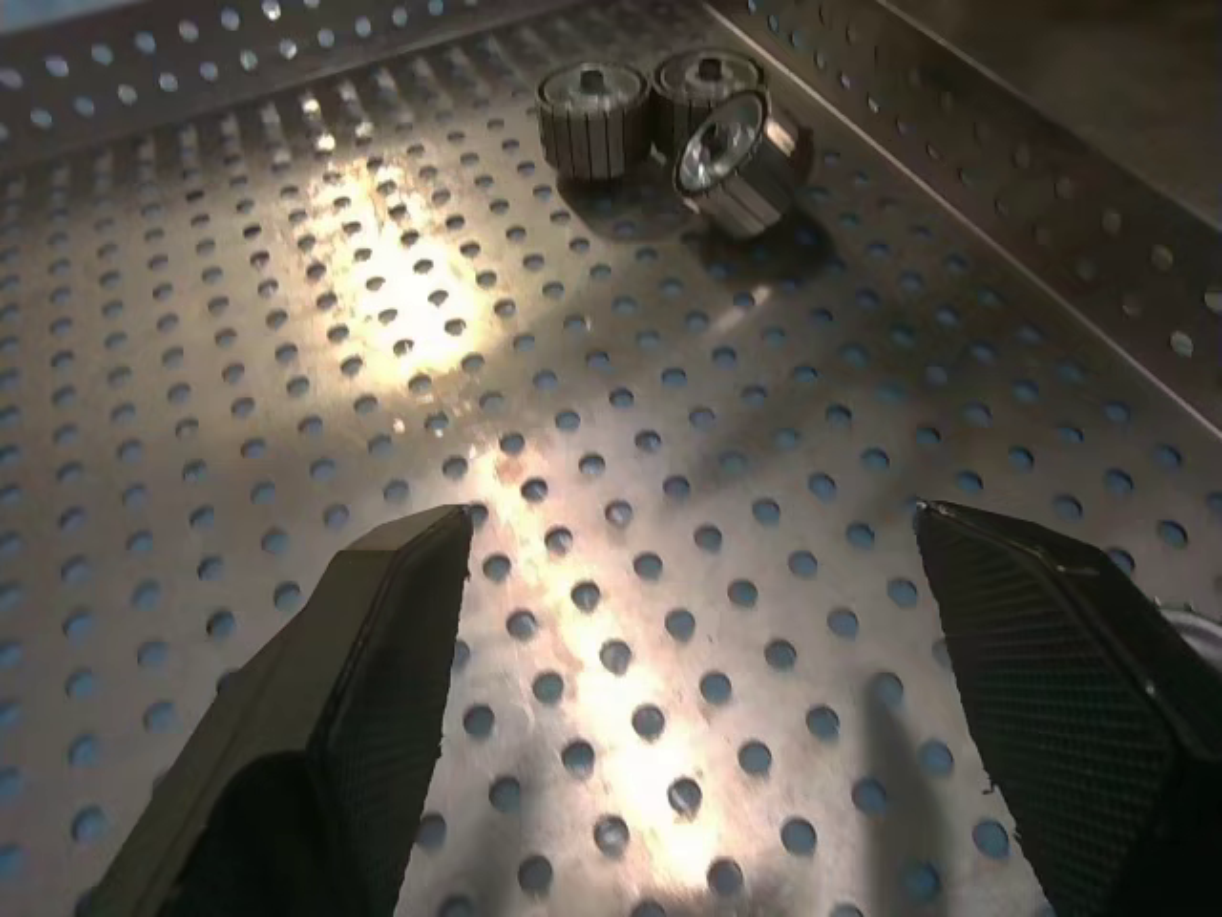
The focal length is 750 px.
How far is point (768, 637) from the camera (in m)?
0.169
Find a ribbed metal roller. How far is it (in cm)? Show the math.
Position in the image: (596, 100)
Edges: (591, 61), (596, 180)
Size in the image = sqrt((596 - 591)**2 + (180 - 61)**2) = 119 px
Physical size ~ 3.9 cm
Distance = focal length * physical size / size in the image = 750 * 3.9 / 119 = 24.6 cm
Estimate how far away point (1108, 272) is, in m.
0.206
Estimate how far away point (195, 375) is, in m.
0.225
